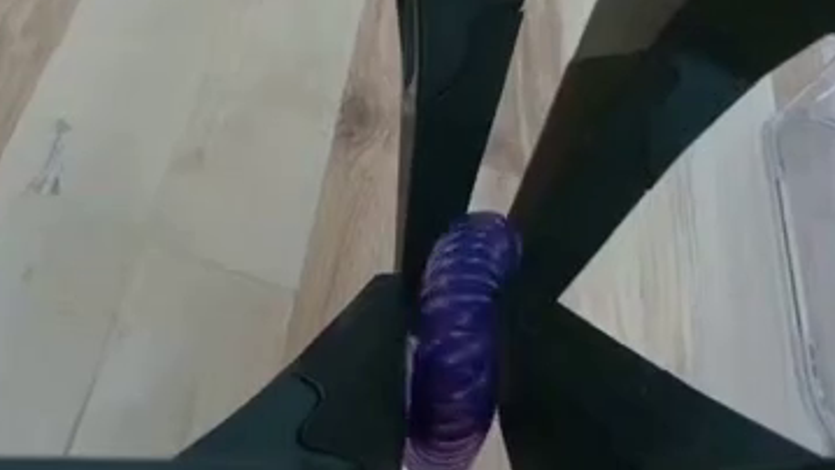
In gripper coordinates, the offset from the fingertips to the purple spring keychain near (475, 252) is 0.2 cm to the right, 1.0 cm up and 0.5 cm back.
